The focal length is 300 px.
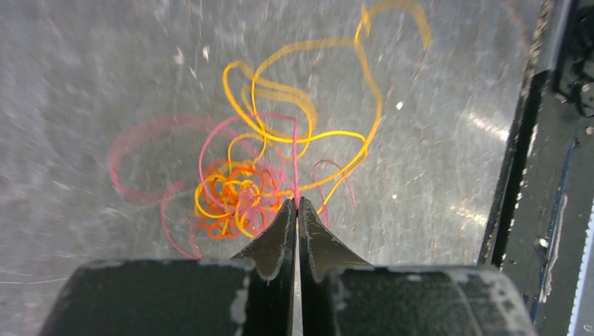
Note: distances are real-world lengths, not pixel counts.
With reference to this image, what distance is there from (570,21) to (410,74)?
26.2 centimetres

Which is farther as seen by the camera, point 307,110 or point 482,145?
point 482,145

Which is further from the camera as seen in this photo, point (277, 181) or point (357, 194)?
point (357, 194)

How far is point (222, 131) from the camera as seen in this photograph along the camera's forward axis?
0.909ft

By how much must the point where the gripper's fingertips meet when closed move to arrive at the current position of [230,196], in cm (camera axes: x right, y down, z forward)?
(-6.2, 0.6, 12.6)

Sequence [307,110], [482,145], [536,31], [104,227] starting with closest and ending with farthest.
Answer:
[104,227]
[307,110]
[482,145]
[536,31]

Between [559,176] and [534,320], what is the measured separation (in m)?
0.179

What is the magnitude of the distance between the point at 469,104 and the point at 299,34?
21.3cm

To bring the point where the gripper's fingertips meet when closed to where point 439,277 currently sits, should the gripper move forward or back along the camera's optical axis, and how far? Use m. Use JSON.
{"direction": "back", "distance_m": 0.117}

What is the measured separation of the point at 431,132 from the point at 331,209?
14.5cm

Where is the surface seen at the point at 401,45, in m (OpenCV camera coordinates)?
(0.110, -0.136, 0.332)

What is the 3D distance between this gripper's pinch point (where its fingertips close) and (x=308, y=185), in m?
0.146

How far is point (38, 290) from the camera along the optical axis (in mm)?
233

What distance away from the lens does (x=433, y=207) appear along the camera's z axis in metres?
0.329

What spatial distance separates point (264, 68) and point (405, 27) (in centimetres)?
17.0

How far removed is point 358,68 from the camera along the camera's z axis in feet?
1.040

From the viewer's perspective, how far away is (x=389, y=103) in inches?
12.73

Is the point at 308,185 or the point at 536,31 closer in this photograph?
the point at 308,185

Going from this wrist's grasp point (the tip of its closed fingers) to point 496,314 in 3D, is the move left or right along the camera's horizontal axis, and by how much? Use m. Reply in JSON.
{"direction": "right", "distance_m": 0.022}

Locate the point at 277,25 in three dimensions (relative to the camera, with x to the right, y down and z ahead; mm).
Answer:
(-24, -141, 297)

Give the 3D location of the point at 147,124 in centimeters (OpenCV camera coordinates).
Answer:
(-13.4, -3.8, 26.1)

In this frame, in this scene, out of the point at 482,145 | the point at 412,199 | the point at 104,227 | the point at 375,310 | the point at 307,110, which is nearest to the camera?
the point at 375,310

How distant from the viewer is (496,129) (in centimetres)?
35.9

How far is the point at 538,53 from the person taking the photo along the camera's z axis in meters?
0.388

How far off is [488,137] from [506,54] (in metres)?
0.111

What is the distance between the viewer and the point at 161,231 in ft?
0.848

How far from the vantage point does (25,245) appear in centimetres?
23.3
